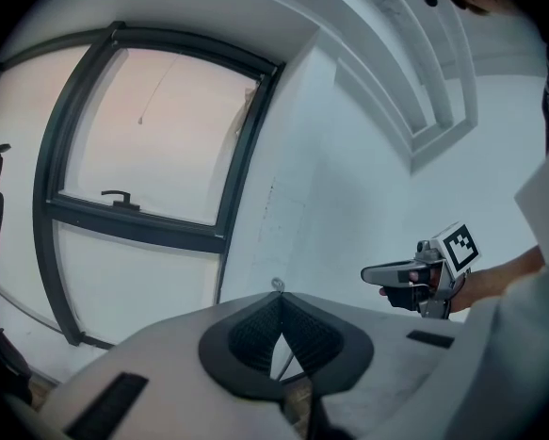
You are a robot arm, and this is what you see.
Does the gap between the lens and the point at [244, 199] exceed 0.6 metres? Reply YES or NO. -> NO
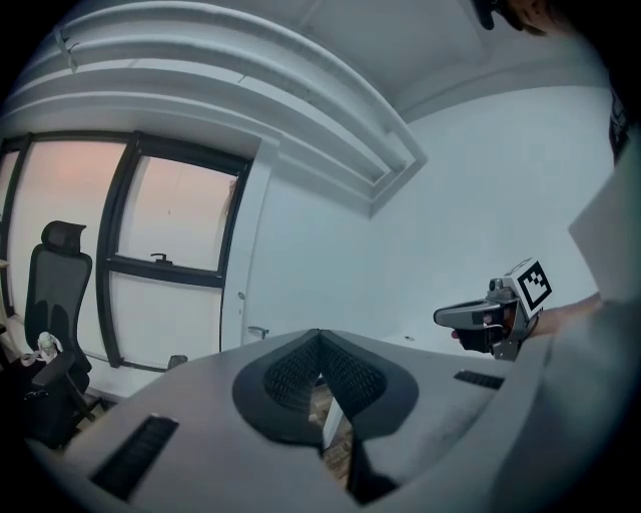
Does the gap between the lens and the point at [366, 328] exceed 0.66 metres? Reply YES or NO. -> YES
